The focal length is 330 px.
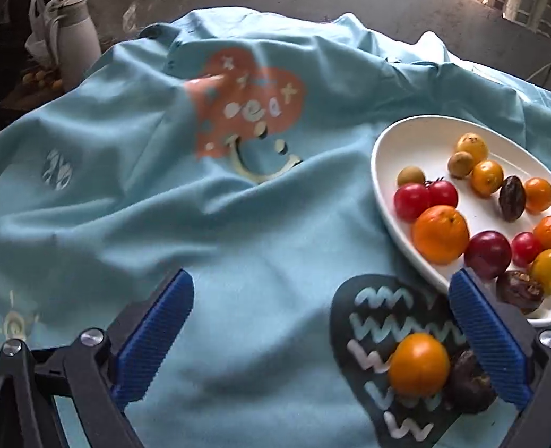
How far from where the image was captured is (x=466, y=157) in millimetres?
279

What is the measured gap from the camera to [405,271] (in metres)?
0.225

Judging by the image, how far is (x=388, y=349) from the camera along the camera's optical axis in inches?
7.52

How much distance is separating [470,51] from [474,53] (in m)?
0.022

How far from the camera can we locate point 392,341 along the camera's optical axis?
194mm

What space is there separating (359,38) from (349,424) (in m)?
0.509

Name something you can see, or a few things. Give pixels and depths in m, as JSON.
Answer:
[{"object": "white jug", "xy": [72, 32], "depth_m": 0.612}, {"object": "dark passion fruit", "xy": [469, 382], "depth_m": 0.155}, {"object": "blue printed cloth", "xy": [134, 212], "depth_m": 0.205}, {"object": "orange fruit", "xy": [419, 363], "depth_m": 0.163}]

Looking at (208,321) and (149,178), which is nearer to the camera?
(208,321)

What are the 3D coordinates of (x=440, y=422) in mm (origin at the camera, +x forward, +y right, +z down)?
(163, 99, 134)

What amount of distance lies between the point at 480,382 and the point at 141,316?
186 mm

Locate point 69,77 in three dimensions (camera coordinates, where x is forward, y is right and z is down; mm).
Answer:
(690, -577, -362)

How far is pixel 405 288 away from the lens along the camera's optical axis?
0.698 ft

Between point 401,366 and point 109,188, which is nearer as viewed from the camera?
point 401,366

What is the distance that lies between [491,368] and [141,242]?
202 millimetres

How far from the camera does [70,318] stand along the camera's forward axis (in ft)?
0.588

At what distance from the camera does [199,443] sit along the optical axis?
0.150m

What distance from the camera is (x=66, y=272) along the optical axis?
7.11 inches

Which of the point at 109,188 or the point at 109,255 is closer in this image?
the point at 109,255
